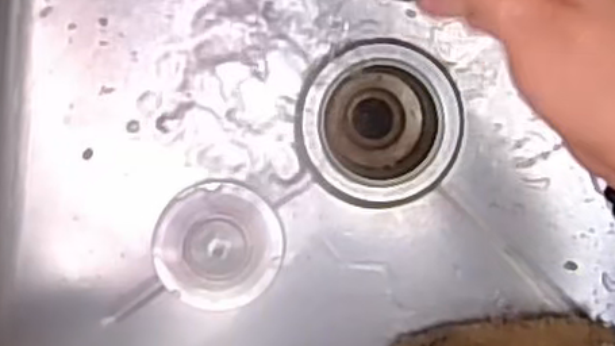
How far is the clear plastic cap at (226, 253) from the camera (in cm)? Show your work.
Endpoints: (150, 246), (285, 246)
True size ≈ 9.0 cm
Apparent size = 285 − 150 = 135 px
Focal length ≈ 940 px
Depth = focal length × true size / apparent size = 940 × 9.0 / 135 = 62.7 cm
